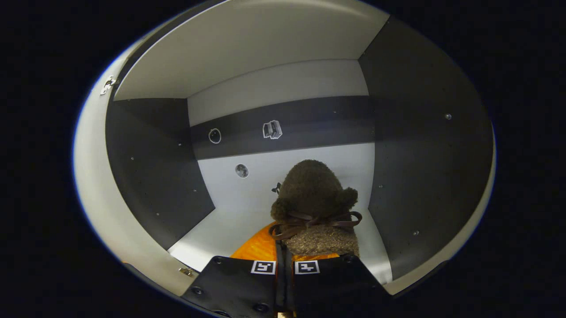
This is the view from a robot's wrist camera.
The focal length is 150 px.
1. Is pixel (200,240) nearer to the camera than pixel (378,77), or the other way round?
pixel (378,77)
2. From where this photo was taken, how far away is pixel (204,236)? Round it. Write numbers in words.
twenty-nine centimetres
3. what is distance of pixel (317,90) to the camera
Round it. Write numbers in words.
twenty-six centimetres
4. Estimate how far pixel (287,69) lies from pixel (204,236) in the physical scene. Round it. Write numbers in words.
fifty-three centimetres
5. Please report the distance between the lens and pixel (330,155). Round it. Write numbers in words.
thirty centimetres
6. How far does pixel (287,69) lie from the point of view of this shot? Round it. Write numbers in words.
twenty-six centimetres
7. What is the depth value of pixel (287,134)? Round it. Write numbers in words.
thirty-one centimetres
